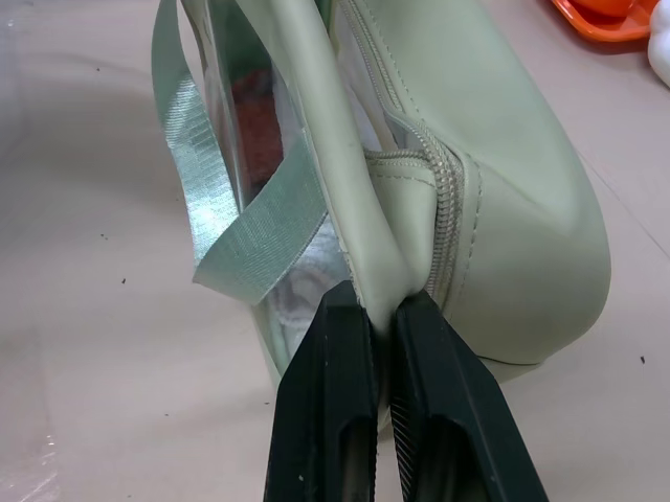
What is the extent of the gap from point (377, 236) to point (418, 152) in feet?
0.088

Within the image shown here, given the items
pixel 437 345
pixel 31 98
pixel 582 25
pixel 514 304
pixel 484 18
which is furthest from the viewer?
pixel 582 25

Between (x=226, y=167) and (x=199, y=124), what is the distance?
0.082 feet

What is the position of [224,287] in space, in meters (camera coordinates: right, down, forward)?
(-0.037, 0.012, 0.144)

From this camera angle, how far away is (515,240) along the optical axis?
94 mm

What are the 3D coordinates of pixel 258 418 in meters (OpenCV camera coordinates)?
(-0.034, 0.080, 0.197)

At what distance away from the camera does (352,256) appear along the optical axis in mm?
76

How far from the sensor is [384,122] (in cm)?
10.9

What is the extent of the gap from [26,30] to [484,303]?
406 mm

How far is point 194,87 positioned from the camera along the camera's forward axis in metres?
0.182

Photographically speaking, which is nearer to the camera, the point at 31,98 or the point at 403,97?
the point at 403,97

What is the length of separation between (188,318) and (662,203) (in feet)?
1.006

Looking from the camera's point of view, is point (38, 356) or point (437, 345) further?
point (38, 356)

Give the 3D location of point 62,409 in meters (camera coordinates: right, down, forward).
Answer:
(-0.128, 0.076, 0.195)

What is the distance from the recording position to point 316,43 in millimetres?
82

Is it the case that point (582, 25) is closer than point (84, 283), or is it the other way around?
point (84, 283)

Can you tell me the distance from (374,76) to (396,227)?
0.160 feet

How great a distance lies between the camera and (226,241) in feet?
0.438

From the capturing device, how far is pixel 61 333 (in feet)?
0.692

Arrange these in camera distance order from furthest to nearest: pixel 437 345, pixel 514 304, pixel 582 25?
pixel 582 25, pixel 514 304, pixel 437 345

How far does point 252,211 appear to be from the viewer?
0.424 feet

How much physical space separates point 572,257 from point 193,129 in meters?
0.150

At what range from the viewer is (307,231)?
0.124 meters
